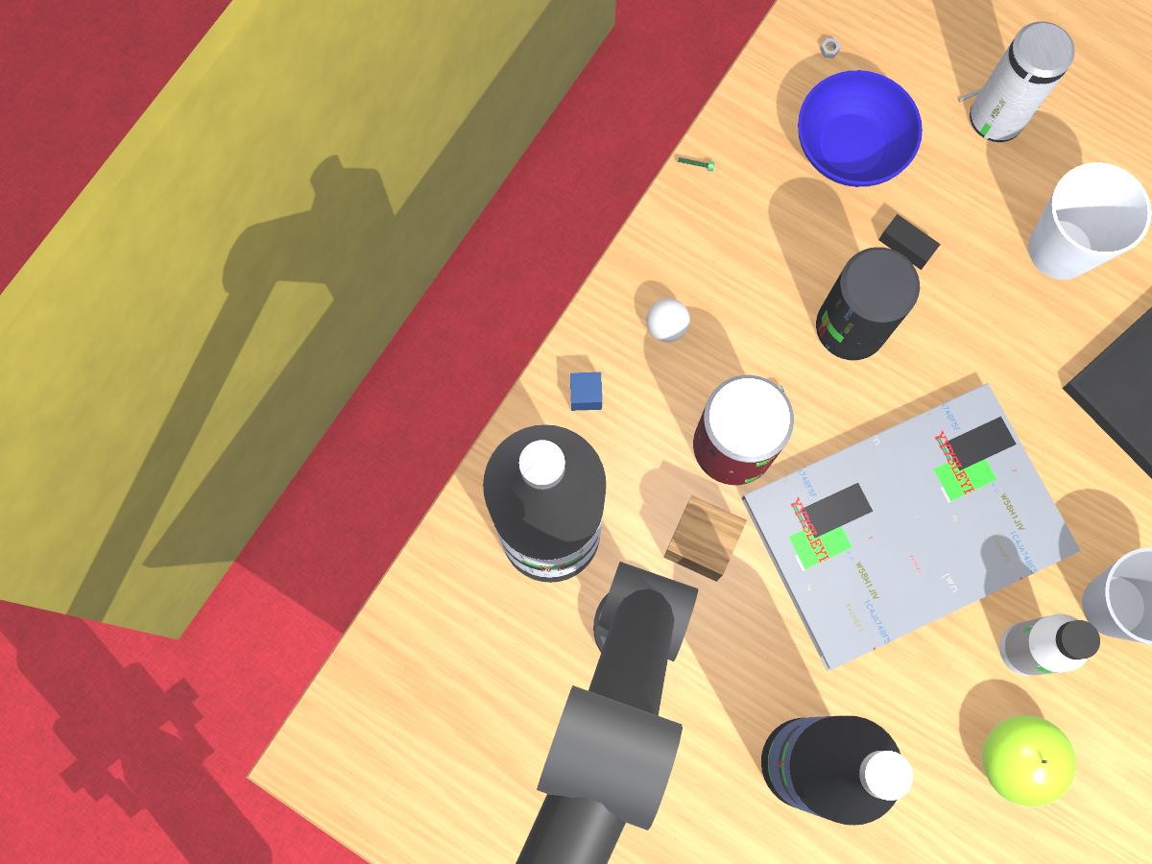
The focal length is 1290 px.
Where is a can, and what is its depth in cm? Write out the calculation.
Pixel: (742, 429)
Edges: (704, 411), (781, 449)
Apparent size = sqrt((781 - 704)^2 + (449 - 411)^2) = 86 px
Real size ≈ 7.0 cm
Distance = focal length * real size / apparent size = 1290 * 7.0 / 86 = 105.0 cm
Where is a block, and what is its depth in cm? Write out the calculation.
Pixel: (909, 241)
Edges: (888, 227), (930, 256)
Apparent size = sqrt((930 - 888)^2 + (256 - 227)^2) = 51 px
Real size ≈ 4.7 cm
Distance = focal length * real size / apparent size = 1290 * 4.7 / 51 = 118.9 cm
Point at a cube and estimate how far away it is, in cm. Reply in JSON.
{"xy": [586, 391], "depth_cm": 114.7}
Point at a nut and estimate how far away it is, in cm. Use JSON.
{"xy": [829, 43], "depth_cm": 125.0}
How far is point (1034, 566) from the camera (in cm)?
112.1
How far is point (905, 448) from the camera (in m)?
1.144
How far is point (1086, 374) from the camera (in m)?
1.176
